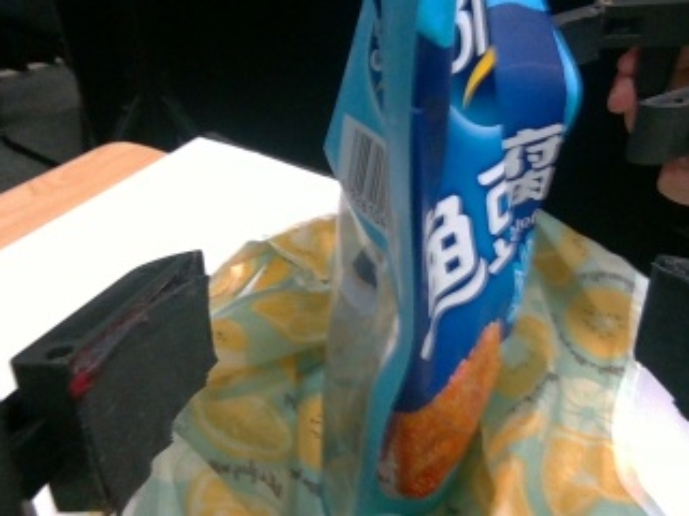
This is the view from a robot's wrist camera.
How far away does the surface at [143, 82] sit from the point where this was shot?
127.3 cm
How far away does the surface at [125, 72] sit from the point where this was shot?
128.6 cm
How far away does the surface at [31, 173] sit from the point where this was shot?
149.9 cm
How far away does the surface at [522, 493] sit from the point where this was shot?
15.3 cm
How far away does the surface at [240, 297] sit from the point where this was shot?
24.5 cm
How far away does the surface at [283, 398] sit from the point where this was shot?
24.1 cm
